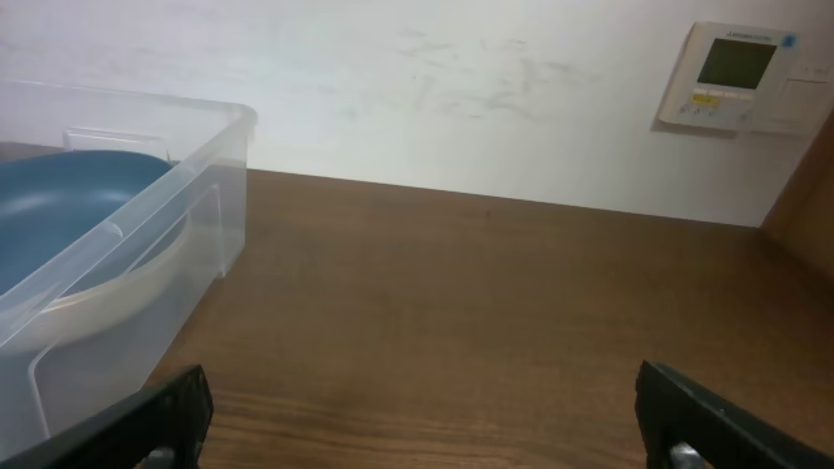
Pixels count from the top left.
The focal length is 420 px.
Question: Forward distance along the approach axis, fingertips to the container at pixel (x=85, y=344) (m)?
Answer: 0.093 metres

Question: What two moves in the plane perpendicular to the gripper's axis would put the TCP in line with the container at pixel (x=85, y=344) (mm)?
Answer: left by 164 millimetres; down by 66 millimetres

